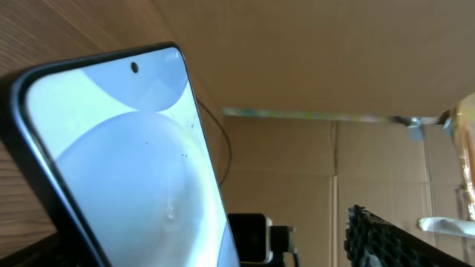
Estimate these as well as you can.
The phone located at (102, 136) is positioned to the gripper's left.
